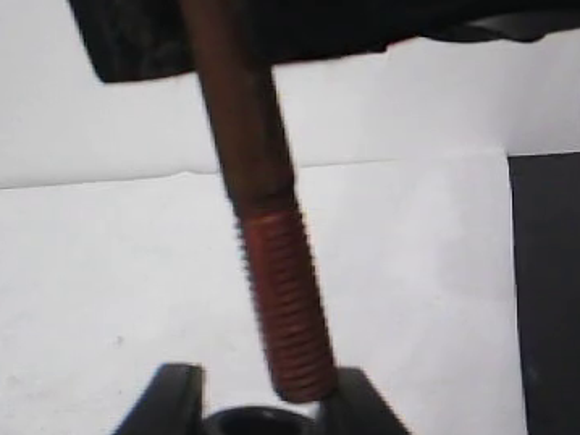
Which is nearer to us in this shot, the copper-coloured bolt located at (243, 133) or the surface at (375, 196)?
copper-coloured bolt located at (243, 133)
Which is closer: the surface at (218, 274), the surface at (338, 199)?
surface at (218, 274)
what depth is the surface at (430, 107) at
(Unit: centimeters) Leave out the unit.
73.7
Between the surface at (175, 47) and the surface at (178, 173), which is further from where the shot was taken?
surface at (178, 173)
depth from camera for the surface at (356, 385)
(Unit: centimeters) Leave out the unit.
11.0
